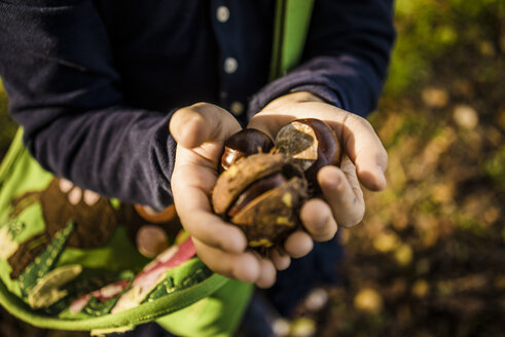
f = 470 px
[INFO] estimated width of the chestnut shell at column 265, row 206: 5 centimeters
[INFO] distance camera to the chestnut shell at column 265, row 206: 24 centimeters
